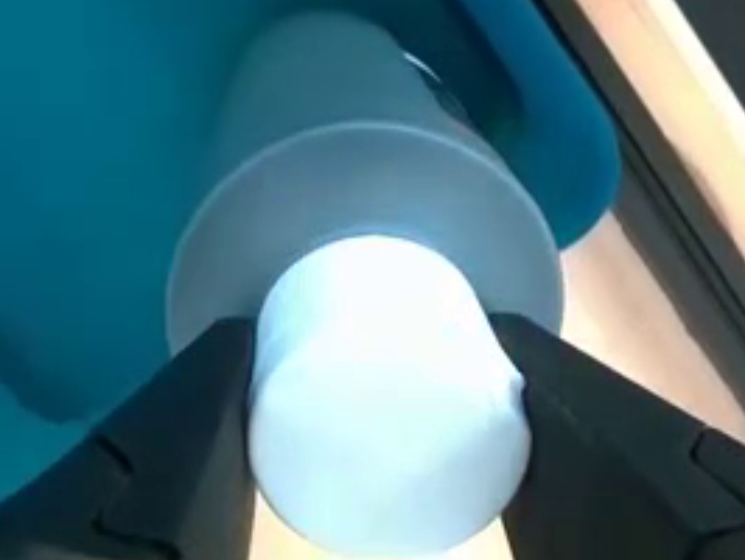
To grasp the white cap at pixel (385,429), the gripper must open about 25 mm.
